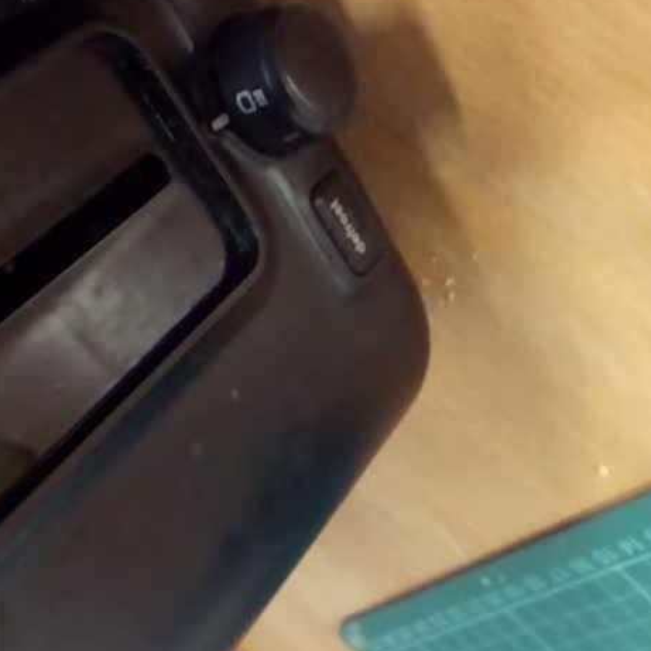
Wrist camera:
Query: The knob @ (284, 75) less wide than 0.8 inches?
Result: No.
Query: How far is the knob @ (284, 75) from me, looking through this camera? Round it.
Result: 27 centimeters from the camera.
